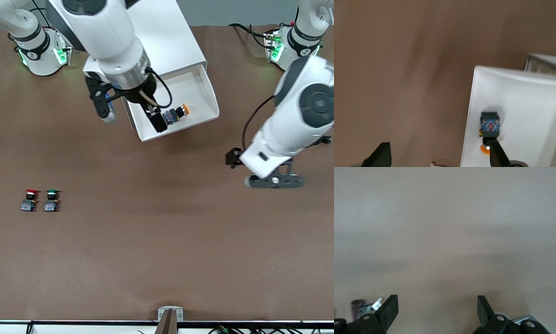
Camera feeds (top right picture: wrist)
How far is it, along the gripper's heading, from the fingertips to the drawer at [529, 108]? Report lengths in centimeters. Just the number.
15.1
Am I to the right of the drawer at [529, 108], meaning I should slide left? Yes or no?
no
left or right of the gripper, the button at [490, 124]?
right
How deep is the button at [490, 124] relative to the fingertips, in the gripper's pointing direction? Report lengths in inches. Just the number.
5.9
